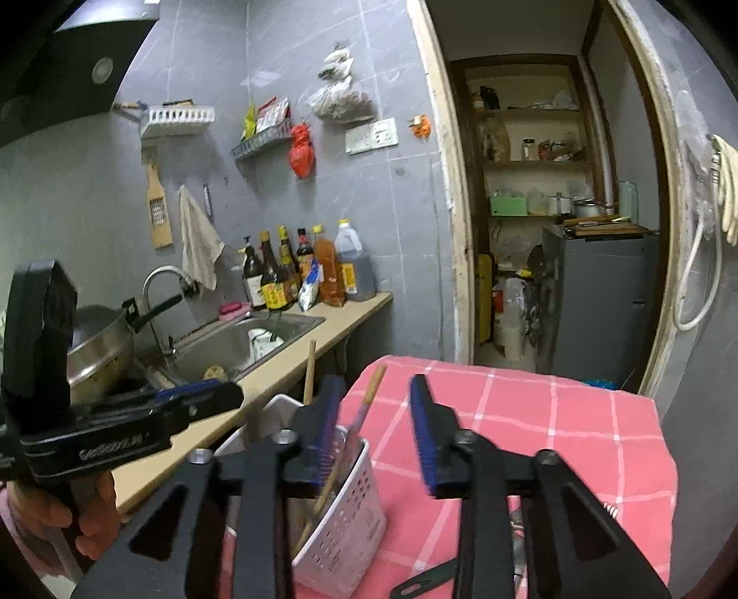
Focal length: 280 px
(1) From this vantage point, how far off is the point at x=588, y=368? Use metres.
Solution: 0.983 metres.
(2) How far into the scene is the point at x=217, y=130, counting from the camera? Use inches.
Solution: 31.4 inches.
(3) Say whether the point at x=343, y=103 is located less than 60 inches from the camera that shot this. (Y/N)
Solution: Y.
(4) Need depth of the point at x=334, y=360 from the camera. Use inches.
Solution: 38.6 inches.
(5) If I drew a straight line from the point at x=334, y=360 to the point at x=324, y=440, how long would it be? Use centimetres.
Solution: 91.6 centimetres.
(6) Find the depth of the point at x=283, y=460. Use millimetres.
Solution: 71 millimetres.
